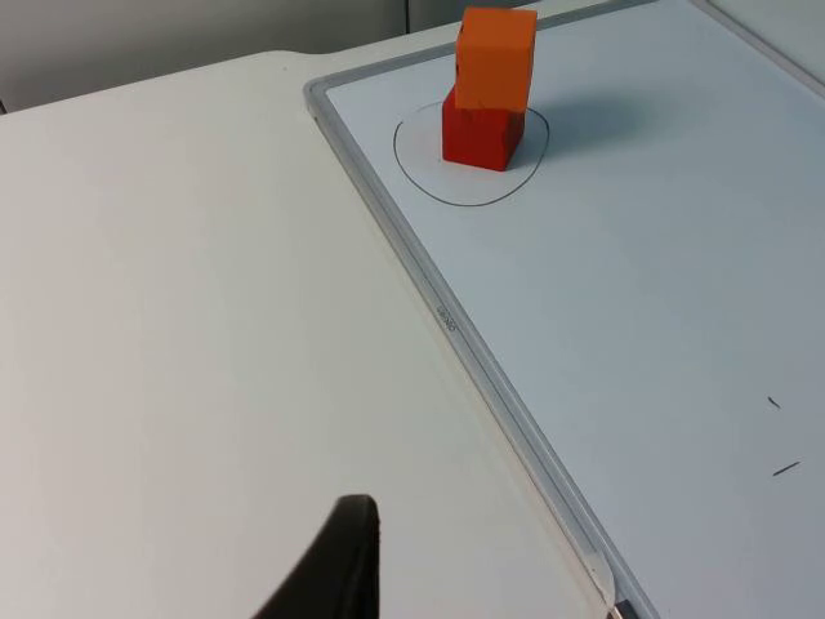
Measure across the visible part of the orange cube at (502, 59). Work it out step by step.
True span ≈ 5.0 cm
Opposite edges: (457, 56), (531, 62)
Apparent span = sqrt((531 - 457)^2 + (62 - 56)^2) = 74 px
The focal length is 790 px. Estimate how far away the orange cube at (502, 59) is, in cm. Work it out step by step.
Distance from the camera = focal length * true span / apparent span = 790 * 5.0 / 74 = 53.4 cm
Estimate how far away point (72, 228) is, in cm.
58.2
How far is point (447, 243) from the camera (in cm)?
55.2
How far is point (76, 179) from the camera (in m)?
0.62
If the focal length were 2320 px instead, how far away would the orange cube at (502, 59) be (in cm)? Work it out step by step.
Distance from the camera = focal length * true span / apparent span = 2320 * 5.0 / 74 = 156.8 cm
